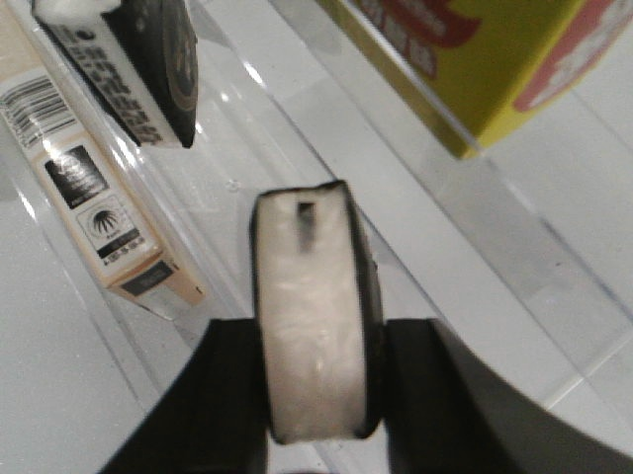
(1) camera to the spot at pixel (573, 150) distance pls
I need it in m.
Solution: Maybe 0.287 m.
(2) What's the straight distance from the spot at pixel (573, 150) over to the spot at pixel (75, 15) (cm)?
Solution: Around 26.6 cm.
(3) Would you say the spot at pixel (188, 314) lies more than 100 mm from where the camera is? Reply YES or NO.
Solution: YES
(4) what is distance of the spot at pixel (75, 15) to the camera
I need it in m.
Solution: It's roughly 0.128 m from the lens.
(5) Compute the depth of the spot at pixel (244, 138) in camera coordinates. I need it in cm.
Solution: 28.0 cm or so.
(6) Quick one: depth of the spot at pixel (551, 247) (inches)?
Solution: Somewhere near 4.6 in.
